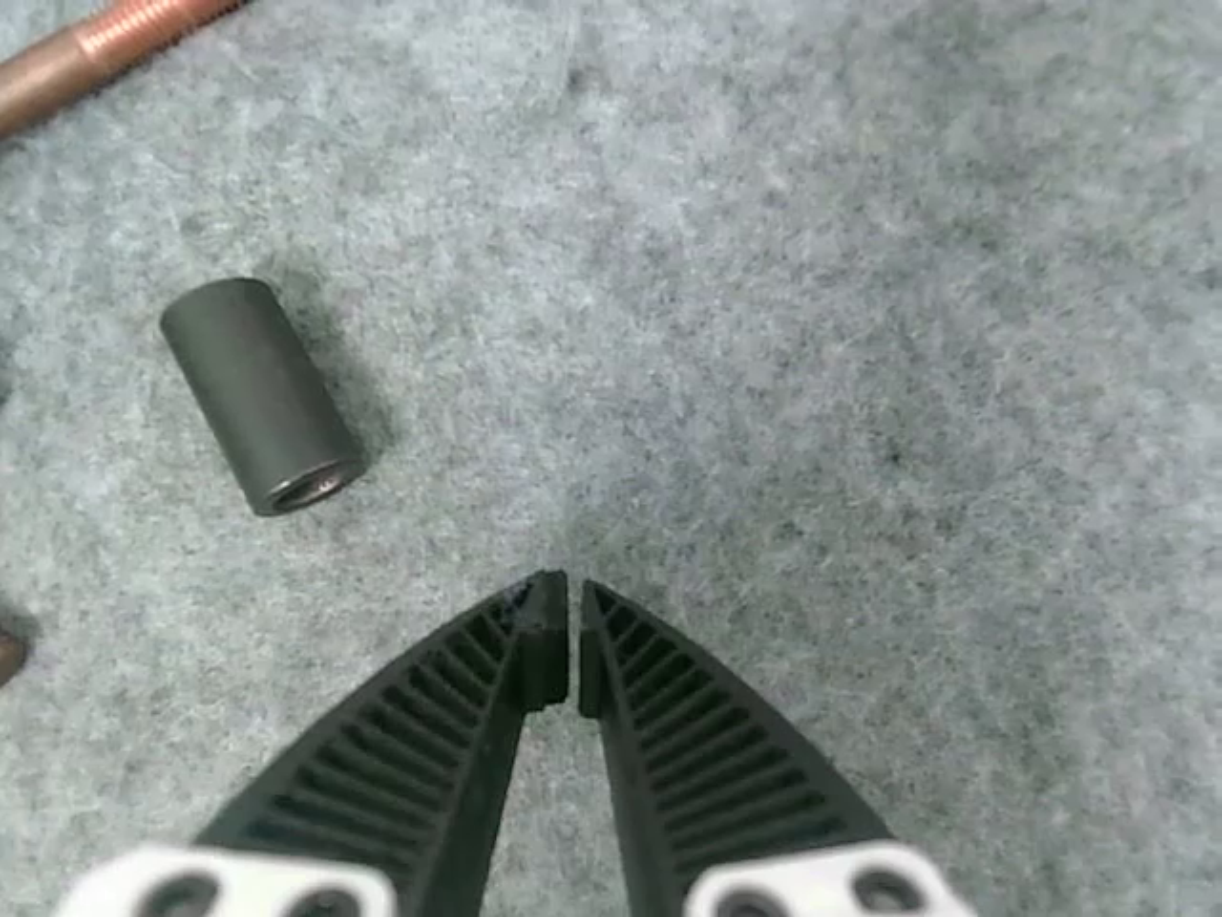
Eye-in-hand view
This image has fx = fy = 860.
In real life, the lone sleeve is about 3.7 centimetres long.
Along the camera's viewing axis, the lone sleeve is 13.0 centimetres out.
